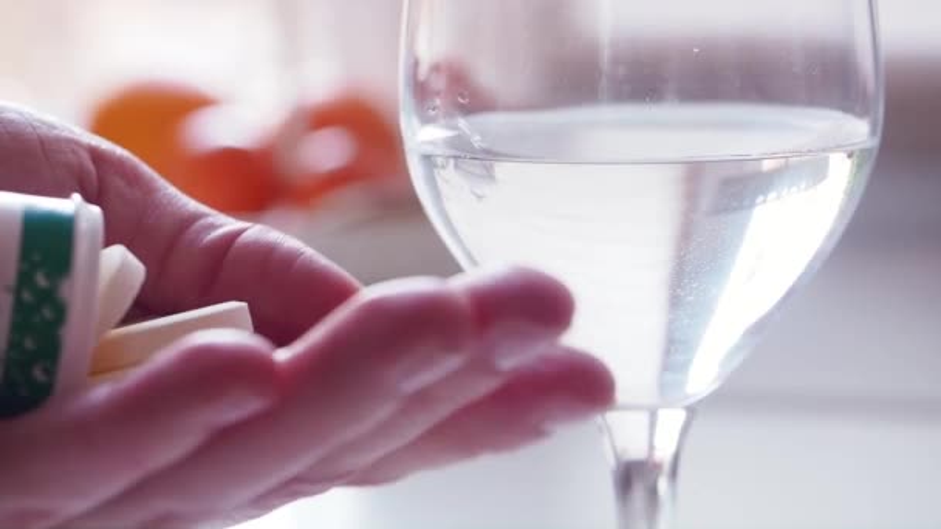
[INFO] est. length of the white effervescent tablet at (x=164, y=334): 2 cm.
